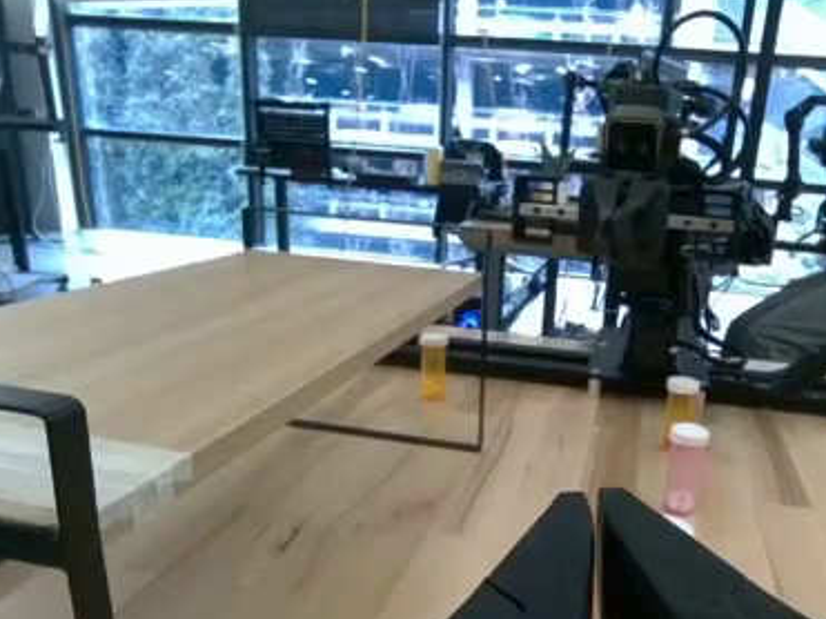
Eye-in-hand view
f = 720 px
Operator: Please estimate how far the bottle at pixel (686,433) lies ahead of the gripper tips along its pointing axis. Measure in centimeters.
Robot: about 38.7 centimetres
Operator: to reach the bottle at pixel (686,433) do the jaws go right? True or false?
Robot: true
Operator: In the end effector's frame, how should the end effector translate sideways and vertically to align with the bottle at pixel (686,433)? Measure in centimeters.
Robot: right by 10.6 centimetres / down by 14.8 centimetres
